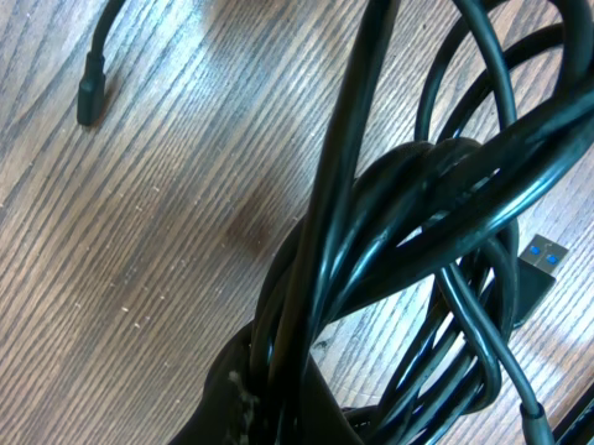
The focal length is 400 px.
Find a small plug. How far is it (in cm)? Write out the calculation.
Position in the image: (92, 84)
Edge pixels: (89, 125), (93, 55)
Apparent size = sqrt((93 - 89)^2 + (125 - 55)^2) = 70 px
Actual size: about 3.0 cm
Depth = focal length * actual size / apparent size = 400 * 3.0 / 70 = 17.1 cm
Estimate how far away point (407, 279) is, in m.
0.077
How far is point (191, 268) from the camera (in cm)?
20.5
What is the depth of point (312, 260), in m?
0.074
